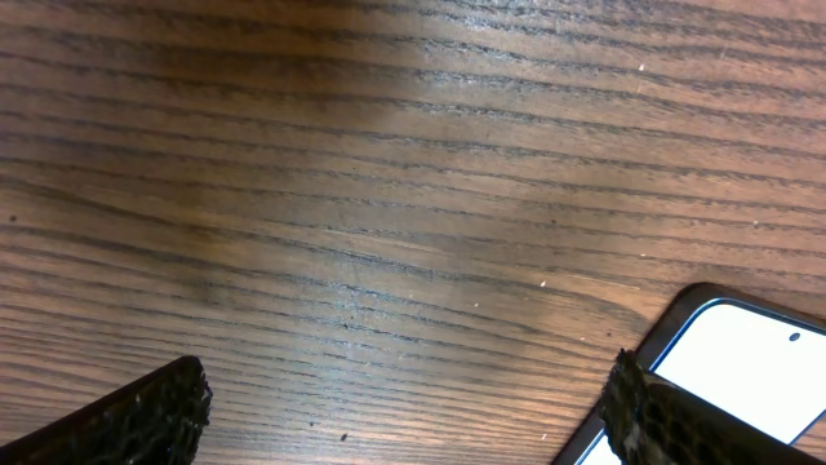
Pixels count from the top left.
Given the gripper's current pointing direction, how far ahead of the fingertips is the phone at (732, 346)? 27 mm.
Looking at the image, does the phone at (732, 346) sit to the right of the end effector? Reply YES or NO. YES.
